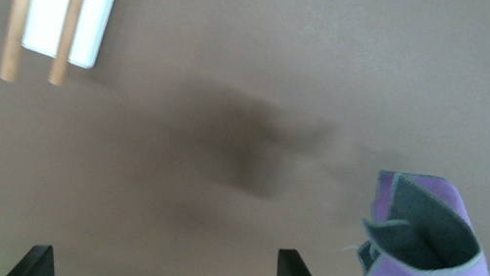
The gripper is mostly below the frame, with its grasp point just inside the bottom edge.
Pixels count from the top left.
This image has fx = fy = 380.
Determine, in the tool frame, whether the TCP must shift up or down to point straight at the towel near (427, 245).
Down
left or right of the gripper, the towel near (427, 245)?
Right
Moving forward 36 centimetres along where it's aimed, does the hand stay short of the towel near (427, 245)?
Nope
